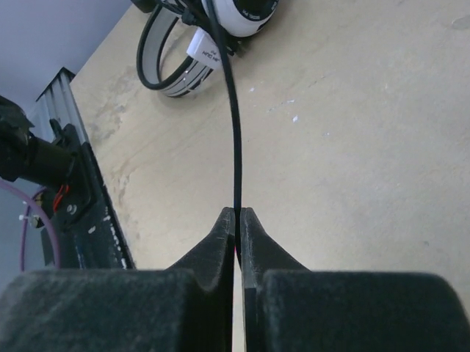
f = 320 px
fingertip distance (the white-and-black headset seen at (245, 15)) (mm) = 248
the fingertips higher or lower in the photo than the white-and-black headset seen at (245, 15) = lower
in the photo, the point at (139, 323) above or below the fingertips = below
